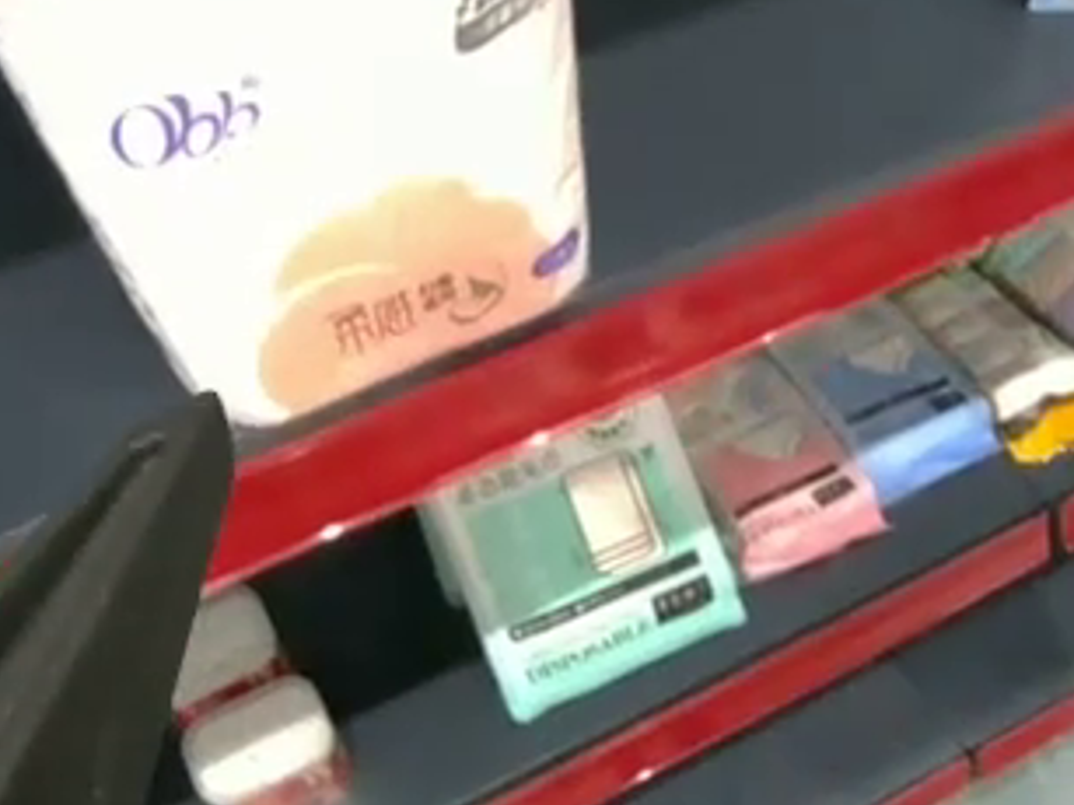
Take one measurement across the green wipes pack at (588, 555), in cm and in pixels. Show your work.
Real size ≈ 17.4 cm
Endpoints: (469, 611), (701, 503)
Size in the image = √((701 - 469)² + (611 - 503)²) = 256 px
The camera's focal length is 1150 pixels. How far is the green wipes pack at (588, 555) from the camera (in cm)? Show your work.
Distance = focal length · real size / size in the image = 1150 · 17.4 / 256 = 78.2 cm
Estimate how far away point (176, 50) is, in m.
0.289
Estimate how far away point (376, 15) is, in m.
0.310
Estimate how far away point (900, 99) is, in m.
0.476
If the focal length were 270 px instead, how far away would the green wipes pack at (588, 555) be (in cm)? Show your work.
Distance = focal length · real size / size in the image = 270 · 17.4 / 256 = 18.4 cm
